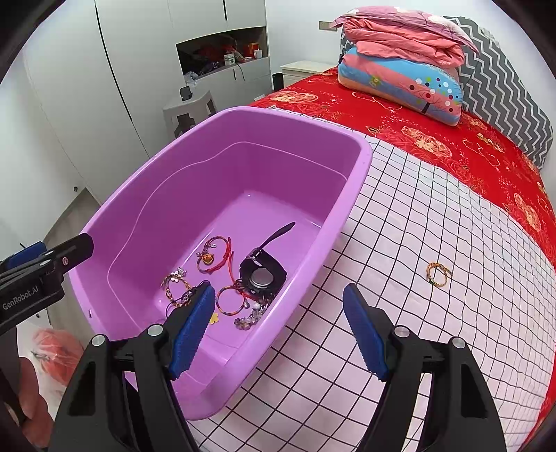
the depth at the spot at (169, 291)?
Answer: 32.8 centimeters
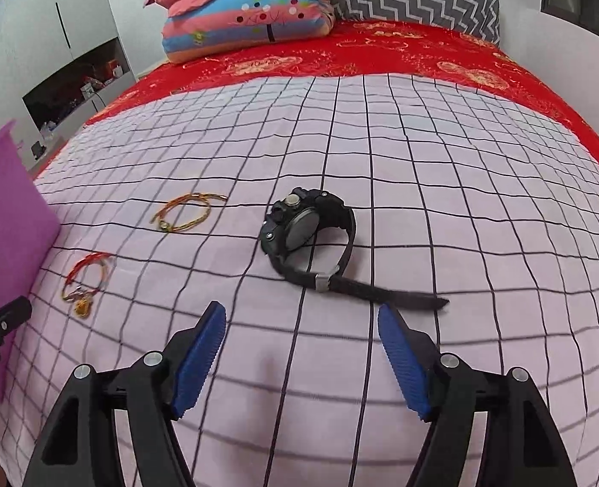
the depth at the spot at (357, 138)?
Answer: 28.7 centimeters
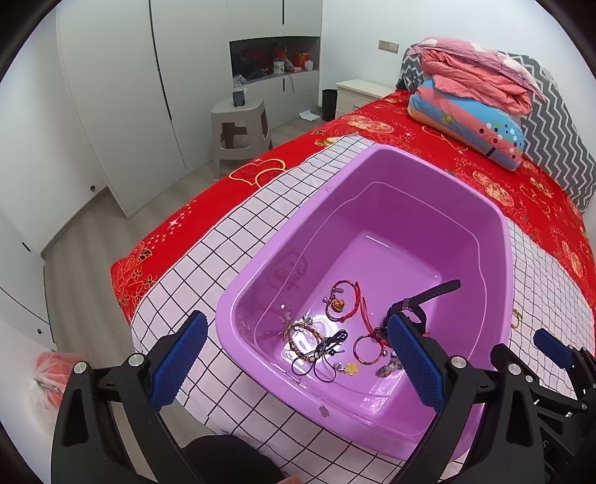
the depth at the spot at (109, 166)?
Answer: 89.8 centimeters
